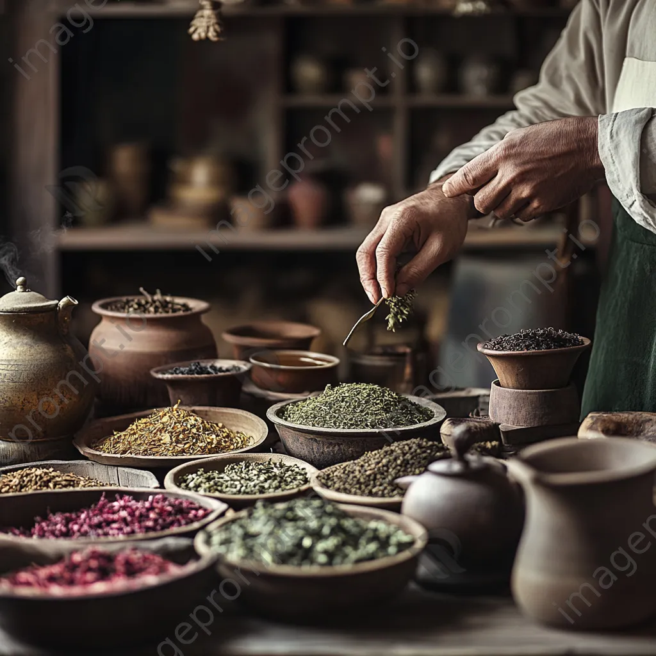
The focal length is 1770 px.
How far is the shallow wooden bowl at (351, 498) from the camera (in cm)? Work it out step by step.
Endpoints: (312, 475), (398, 511)
True size ≈ 8.8 cm
Size in the image = √((398 − 312)² + (511 − 475)²) = 93 px
Distance from the camera = focal length × true size ÷ size in the image = 1770 × 8.8 ÷ 93 = 167.5 cm
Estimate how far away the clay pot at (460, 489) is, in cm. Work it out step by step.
Endpoints: (424, 471), (511, 565)
True size ≈ 11.6 cm
Size in the image = √((511 − 424)² + (565 − 471)²) = 128 px
Distance from the camera = focal length × true size ÷ size in the image = 1770 × 11.6 ÷ 128 = 160.4 cm
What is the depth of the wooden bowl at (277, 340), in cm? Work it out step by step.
Endpoints: (227, 343), (318, 328)
True size ≈ 11.6 cm
Size in the image = √((318 − 227)² + (343 − 328)²) = 92 px
Distance from the camera = focal length × true size ÷ size in the image = 1770 × 11.6 ÷ 92 = 223.2 cm
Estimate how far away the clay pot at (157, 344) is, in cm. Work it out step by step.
Endpoints: (88, 351), (217, 351)
True size ≈ 15.1 cm
Size in the image = 217 − 88 = 129 px
Distance from the camera = focal length × true size ÷ size in the image = 1770 × 15.1 ÷ 129 = 207.2 cm
